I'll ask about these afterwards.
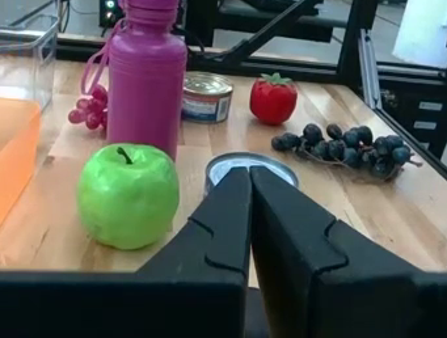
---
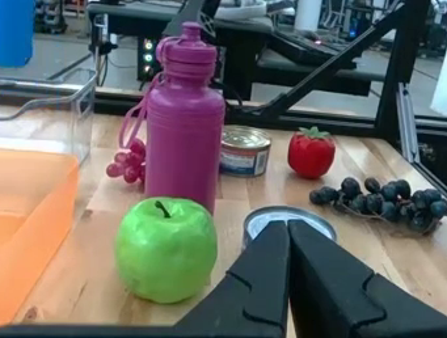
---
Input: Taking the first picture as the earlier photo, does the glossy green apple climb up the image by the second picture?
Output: no
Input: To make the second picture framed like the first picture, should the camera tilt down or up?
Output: down
